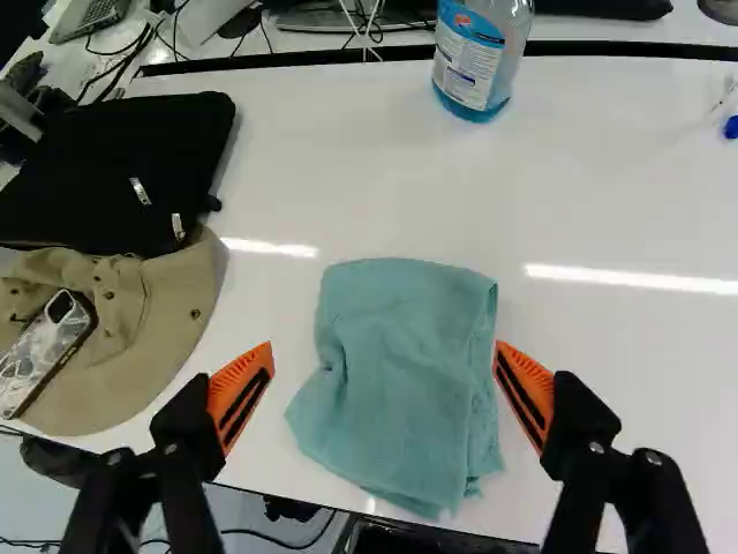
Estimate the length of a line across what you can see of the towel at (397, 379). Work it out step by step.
Physical size ≈ 17.4 cm
Edges: (319, 358), (496, 406)
Size in pixels = √((496 - 319)² + (406 - 358)²) = 183 px
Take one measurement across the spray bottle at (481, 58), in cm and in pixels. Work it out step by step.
Physical size ≈ 10.4 cm
Edges: (434, 55), (519, 61)
Size in pixels = √((519 - 434)² + (61 - 55)²) = 85 px
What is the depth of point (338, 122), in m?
0.402
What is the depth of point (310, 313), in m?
0.317
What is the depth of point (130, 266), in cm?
31.7
